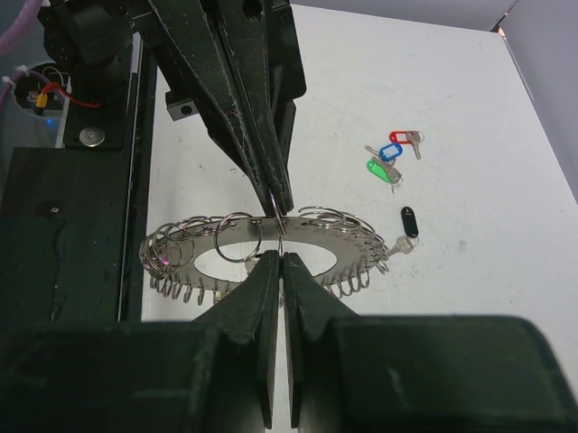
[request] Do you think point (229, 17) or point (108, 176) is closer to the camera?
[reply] Point (229, 17)
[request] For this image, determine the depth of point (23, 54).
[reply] 19.2 inches
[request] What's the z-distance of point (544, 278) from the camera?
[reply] 20.9 inches
